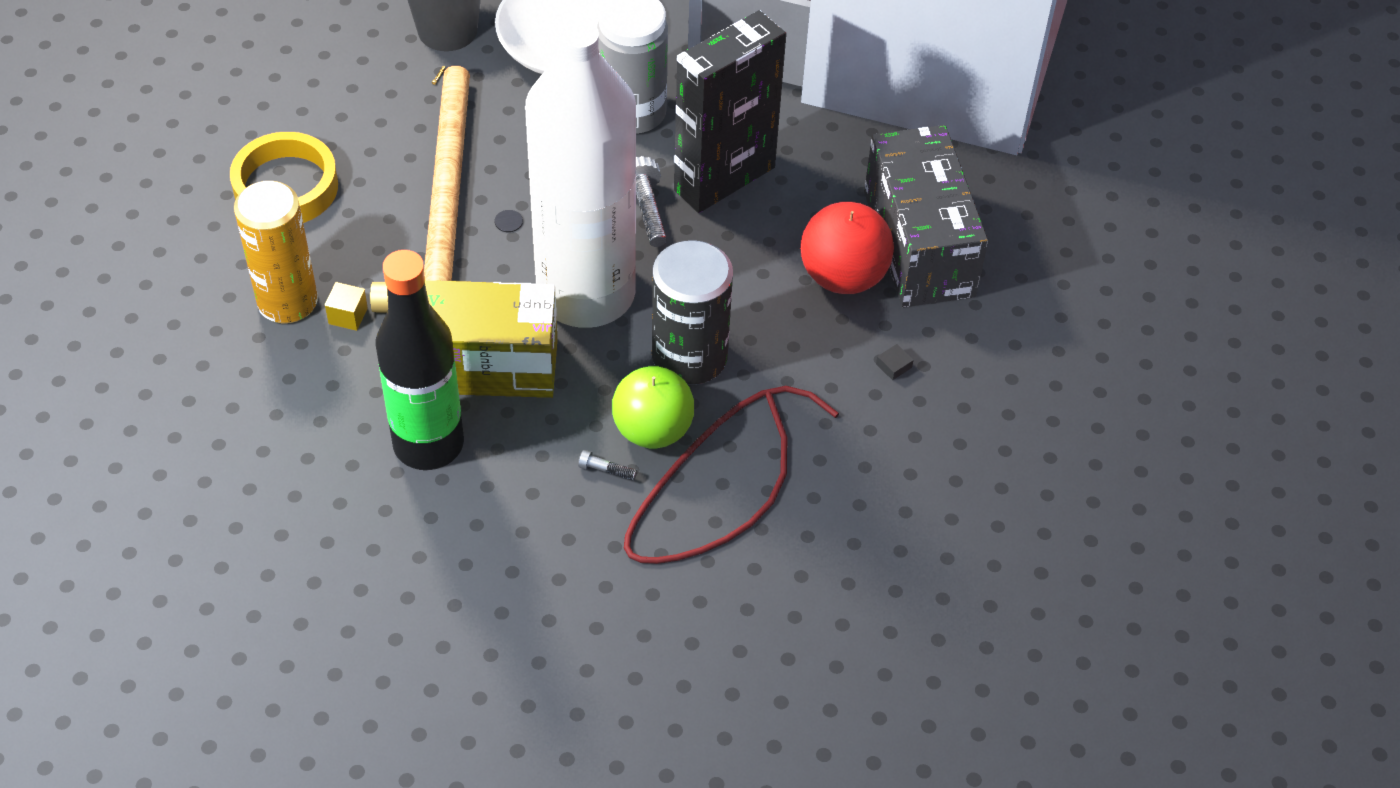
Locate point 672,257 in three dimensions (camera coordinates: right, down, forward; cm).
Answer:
(-2.3, -11.3, 166.3)

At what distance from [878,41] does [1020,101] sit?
14.2 centimetres

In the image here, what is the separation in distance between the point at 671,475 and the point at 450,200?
34.7 cm

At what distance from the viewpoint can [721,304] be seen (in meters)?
1.659

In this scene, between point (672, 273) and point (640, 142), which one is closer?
point (672, 273)

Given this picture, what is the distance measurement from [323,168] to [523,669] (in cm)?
55.6

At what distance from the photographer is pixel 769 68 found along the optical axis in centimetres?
176.8

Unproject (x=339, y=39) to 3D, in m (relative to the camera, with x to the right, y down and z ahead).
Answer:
(-0.352, -0.347, 1.972)

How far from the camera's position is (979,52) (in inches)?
71.63

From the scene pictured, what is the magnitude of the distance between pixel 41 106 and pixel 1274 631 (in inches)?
47.78

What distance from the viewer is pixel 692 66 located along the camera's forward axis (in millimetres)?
1720

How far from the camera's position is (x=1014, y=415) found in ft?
5.671

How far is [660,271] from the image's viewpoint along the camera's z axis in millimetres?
1653

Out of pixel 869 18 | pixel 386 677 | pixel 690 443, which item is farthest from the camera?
pixel 869 18

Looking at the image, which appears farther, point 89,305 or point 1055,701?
point 89,305

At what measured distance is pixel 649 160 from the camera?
1841 mm

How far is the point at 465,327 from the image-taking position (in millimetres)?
1673
